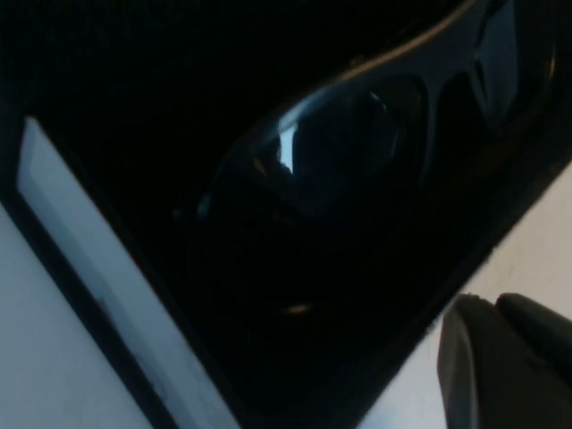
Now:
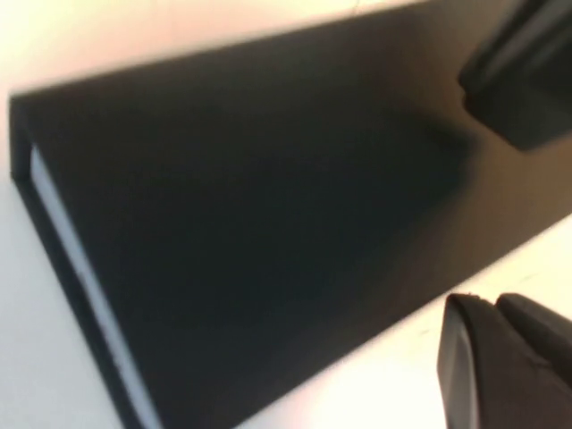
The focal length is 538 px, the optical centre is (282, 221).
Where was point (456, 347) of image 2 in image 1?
on the gripper
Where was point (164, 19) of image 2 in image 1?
out of view
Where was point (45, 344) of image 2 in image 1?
out of view
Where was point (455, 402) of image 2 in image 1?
on the gripper
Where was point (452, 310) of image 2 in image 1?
on the gripper
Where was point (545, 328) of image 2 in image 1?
on the gripper
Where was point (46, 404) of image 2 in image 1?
out of view
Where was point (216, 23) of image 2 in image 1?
out of view
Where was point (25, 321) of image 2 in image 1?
out of view
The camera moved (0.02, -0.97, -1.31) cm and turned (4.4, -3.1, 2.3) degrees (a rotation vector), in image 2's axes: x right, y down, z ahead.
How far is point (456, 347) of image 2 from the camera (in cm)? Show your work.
In image 1: it moves with the camera, so can't triangulate
Depth by eye ≈ 10.2 cm
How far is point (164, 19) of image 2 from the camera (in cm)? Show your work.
In image 1: out of view, so can't triangulate
Depth by eye ≈ 18.4 cm
